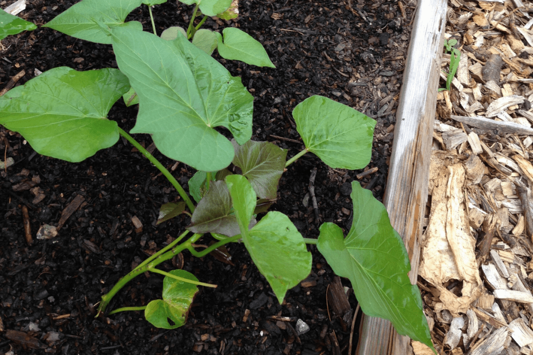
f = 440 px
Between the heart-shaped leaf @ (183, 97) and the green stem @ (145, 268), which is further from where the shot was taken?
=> the green stem
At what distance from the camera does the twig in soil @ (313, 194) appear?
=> 43.8 centimetres
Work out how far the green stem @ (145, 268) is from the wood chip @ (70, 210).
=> 10.6 centimetres
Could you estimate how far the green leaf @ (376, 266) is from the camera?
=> 32.2 centimetres
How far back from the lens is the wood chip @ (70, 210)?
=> 39.6 centimetres
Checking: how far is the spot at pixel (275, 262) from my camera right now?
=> 27.2 centimetres
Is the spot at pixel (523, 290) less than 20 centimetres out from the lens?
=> nope
